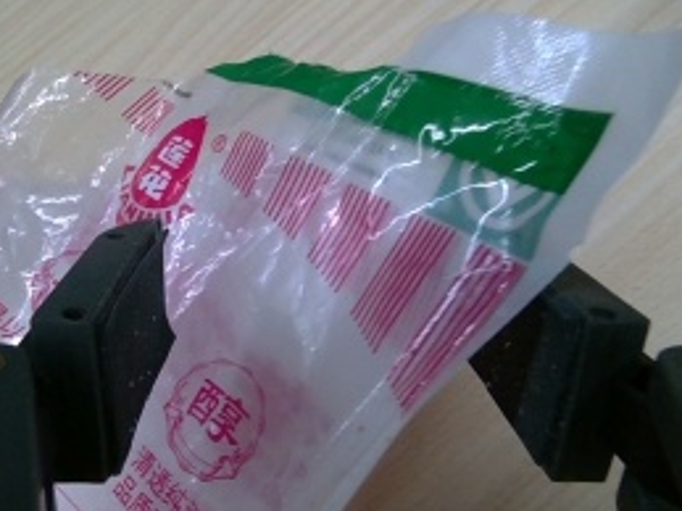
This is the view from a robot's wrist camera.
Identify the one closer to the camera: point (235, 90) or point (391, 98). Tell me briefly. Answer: Point (391, 98) is in front.
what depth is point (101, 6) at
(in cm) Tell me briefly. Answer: Roughly 24 cm.
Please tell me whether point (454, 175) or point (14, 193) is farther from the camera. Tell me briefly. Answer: The farther one is point (14, 193).
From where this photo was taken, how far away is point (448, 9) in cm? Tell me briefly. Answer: 19 cm.
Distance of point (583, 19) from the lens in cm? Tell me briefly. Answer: Its depth is about 17 cm.
